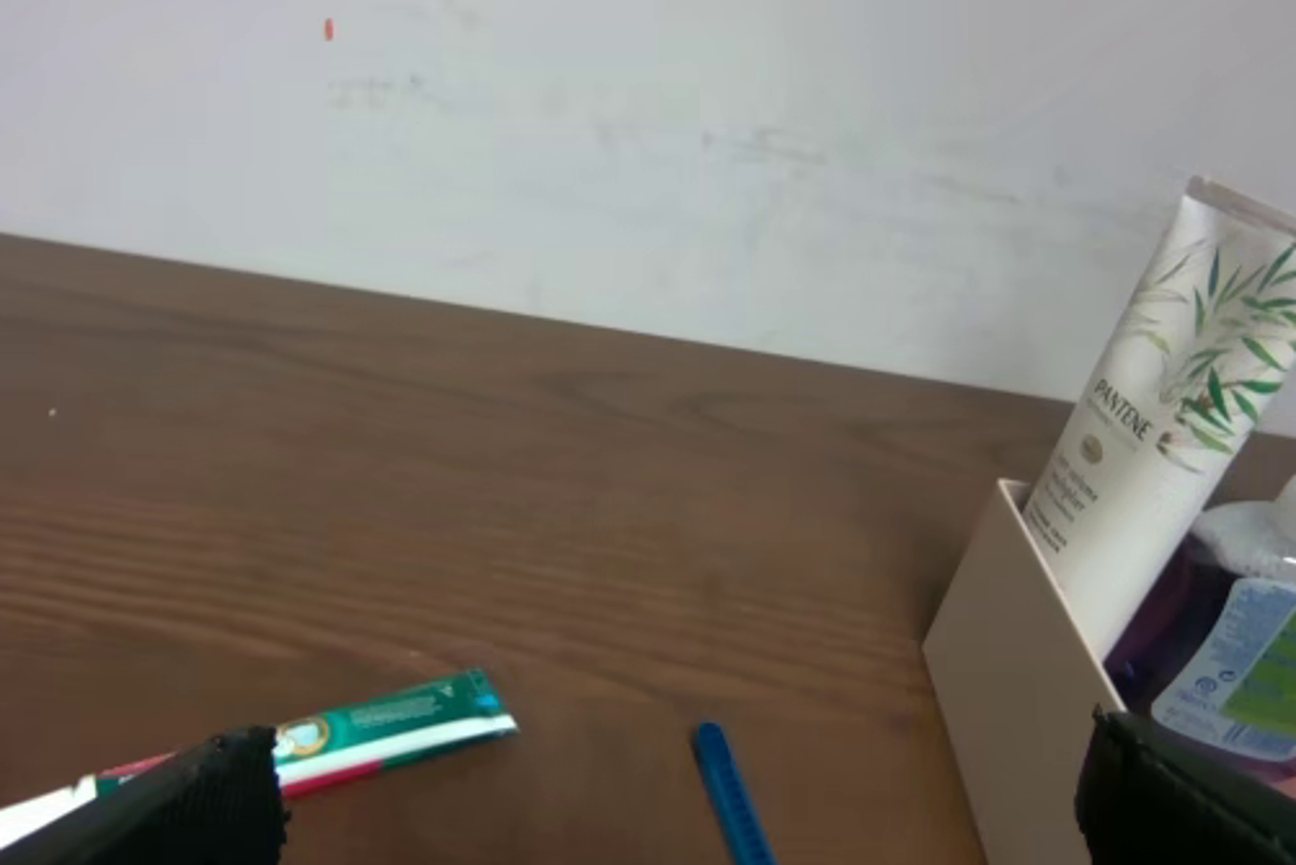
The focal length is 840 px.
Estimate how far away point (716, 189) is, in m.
0.557
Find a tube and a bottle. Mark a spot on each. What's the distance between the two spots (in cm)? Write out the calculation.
Tube: pixel (1245, 280), depth ≈ 23.5 cm
Bottle: pixel (1292, 597), depth ≈ 28.3 cm
Gap in the image plane ≈ 10.9 cm
Depth gap = 28.3 - 23.5 = 4.8 cm
Total distance = sqrt(gap in the image plane^2 + depth gap^2) = sqrt(10.9^2 + 4.8^2) = 11.9 cm
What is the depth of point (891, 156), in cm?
54.6
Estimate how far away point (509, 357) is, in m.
0.541
